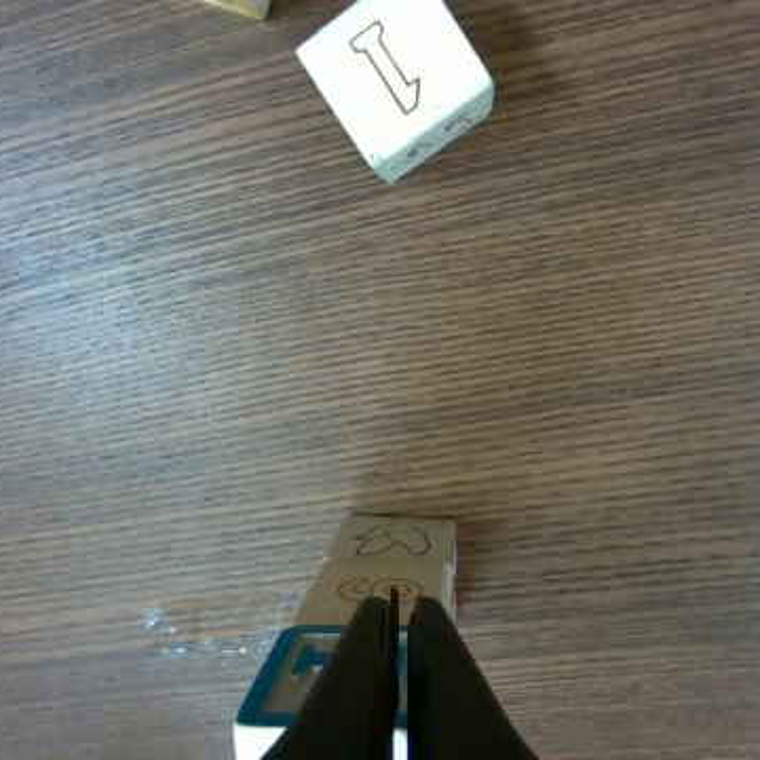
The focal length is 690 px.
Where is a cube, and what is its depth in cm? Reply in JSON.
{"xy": [391, 62], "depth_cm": 14.0}
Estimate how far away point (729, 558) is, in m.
0.18
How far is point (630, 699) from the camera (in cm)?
18.7
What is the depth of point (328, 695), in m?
0.07
